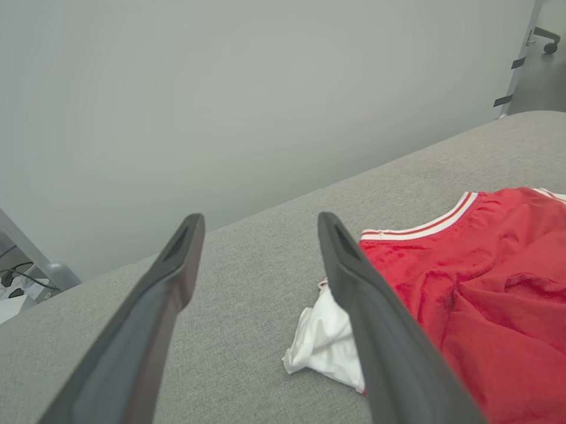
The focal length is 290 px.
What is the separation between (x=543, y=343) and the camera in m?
0.211

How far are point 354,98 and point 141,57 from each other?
409 millimetres

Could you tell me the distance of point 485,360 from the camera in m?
0.213

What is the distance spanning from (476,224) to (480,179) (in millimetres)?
116

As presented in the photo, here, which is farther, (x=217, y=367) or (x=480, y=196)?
(x=480, y=196)

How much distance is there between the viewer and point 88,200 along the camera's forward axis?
0.510 meters

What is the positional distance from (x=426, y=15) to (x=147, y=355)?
705 millimetres

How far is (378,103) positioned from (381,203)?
0.323 m

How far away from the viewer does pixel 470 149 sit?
1.638ft

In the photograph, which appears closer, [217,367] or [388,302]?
[388,302]

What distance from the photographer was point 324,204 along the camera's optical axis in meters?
0.427

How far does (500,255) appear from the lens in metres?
0.297

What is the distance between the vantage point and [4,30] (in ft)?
1.061

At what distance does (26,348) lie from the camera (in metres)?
0.292

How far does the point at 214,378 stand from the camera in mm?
248

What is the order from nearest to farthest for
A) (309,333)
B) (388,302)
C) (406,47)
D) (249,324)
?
(388,302) < (309,333) < (249,324) < (406,47)

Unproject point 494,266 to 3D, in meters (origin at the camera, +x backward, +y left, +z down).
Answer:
(-0.290, -0.198, 0.051)

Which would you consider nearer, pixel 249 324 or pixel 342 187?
pixel 249 324

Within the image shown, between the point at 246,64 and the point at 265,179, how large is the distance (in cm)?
23.9

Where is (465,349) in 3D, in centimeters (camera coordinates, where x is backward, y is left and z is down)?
(-22.6, -13.3, 10.1)

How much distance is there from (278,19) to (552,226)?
0.455 metres

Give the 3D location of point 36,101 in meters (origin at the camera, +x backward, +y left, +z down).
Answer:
(-0.386, 0.376, -0.170)

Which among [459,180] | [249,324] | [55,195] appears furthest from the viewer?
[55,195]
